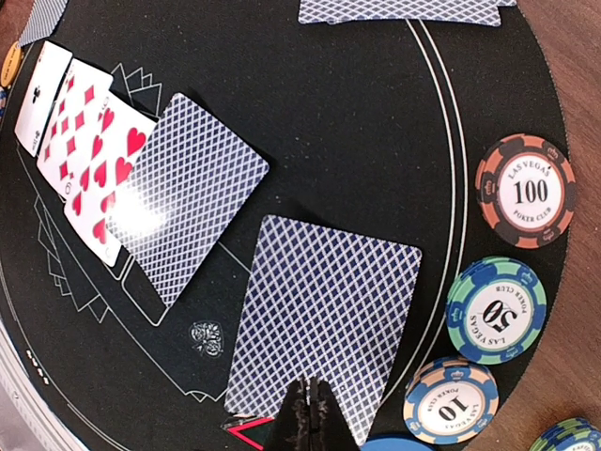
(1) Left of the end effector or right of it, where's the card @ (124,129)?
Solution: left
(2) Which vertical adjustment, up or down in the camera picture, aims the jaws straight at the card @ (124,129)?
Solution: up
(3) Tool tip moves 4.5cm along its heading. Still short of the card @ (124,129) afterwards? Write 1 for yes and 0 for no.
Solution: 1
